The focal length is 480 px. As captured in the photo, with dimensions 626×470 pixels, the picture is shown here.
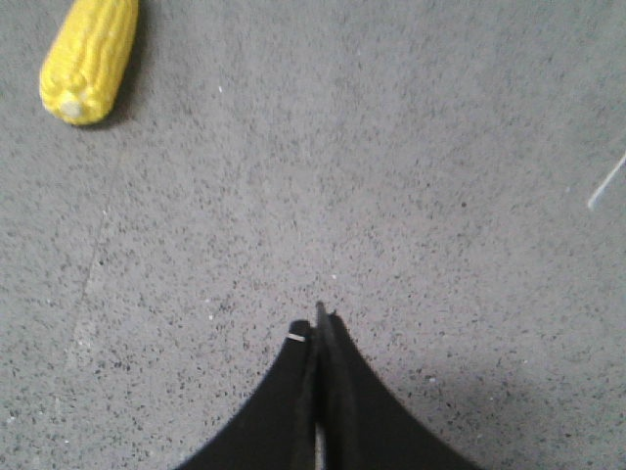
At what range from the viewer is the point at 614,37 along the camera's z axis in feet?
1.365

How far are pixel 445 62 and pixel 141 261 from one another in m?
0.283

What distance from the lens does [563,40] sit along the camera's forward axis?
1.355ft

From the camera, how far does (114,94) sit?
1.152ft

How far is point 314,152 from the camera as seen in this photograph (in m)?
0.345

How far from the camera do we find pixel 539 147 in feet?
1.146

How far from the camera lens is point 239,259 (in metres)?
0.299

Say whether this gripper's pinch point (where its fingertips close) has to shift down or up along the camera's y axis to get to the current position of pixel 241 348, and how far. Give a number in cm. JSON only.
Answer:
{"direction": "down", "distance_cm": 3.8}

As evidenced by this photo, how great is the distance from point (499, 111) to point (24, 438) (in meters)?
0.368

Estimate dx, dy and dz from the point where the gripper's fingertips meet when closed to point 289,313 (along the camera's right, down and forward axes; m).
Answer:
(-0.015, 0.021, 0.164)

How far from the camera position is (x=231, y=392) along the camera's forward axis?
0.845 feet

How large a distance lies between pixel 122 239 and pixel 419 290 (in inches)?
7.39

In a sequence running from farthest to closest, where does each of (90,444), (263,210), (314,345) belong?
(263,210) → (90,444) → (314,345)

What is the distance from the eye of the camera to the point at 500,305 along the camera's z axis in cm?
28.5

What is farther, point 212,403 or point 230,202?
point 230,202

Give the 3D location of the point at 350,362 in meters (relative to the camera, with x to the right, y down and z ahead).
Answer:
(0.008, 0.026, 0.090)

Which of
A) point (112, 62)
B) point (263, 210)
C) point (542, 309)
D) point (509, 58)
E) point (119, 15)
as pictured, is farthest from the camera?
point (509, 58)

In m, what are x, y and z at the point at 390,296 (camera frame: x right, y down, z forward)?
(0.048, 0.043, 0.287)

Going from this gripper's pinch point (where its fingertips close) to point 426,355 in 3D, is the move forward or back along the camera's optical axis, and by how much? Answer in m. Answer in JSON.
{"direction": "forward", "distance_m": 0.152}

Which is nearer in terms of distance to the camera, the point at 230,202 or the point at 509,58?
the point at 230,202

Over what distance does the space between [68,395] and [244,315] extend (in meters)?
0.099

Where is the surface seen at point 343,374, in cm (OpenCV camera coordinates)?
(0.6, 2.7, 8.6)

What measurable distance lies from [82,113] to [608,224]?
0.360m

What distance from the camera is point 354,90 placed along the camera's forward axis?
37.9 cm

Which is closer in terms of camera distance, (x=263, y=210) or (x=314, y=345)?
(x=314, y=345)

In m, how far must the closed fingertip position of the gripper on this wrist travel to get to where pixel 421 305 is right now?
0.180

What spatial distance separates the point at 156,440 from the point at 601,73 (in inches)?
16.28
